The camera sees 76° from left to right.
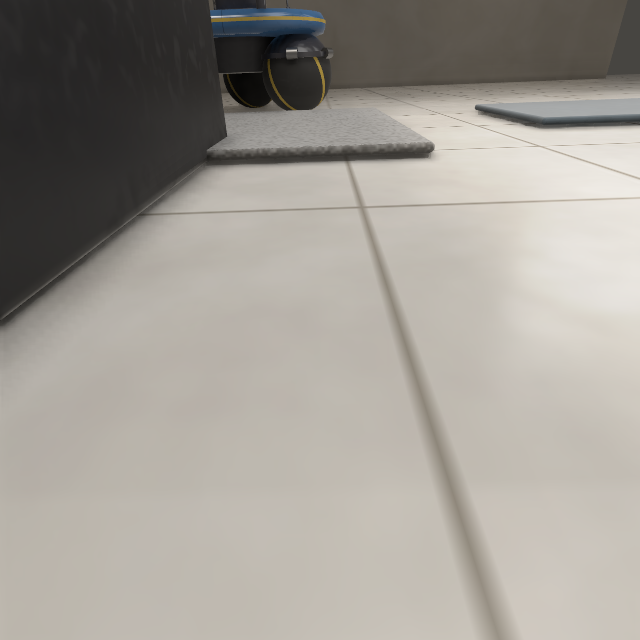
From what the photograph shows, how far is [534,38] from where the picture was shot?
3199 mm

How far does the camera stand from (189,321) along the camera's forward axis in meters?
0.210

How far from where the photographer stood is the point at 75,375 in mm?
174

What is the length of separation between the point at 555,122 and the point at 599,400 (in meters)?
0.855

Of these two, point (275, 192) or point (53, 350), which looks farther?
point (275, 192)

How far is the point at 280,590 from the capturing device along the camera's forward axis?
0.324ft

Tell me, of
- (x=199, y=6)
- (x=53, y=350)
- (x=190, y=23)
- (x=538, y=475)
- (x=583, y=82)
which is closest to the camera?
(x=538, y=475)

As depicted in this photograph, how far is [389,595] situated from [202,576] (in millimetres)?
46

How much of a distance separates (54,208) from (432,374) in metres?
0.241

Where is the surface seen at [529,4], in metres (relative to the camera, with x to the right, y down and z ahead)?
(1.586, -2.389, 3.090)

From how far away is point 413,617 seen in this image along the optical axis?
93mm

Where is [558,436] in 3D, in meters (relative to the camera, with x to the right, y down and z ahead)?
(0.080, 0.039, 0.137)

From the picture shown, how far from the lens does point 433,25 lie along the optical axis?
315.6cm

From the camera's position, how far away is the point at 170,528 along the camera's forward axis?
0.372 feet

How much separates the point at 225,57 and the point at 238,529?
4.824 feet

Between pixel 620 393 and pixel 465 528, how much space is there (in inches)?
3.54

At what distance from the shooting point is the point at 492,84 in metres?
3.045

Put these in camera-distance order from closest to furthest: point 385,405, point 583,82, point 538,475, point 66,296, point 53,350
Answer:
point 538,475, point 385,405, point 53,350, point 66,296, point 583,82

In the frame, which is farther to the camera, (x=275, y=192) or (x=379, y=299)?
(x=275, y=192)

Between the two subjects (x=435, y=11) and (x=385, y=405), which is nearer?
(x=385, y=405)

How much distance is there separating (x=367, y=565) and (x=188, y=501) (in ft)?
0.178

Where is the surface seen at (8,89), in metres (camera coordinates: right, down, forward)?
(-0.164, -0.121, 0.215)

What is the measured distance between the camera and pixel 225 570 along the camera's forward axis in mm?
103
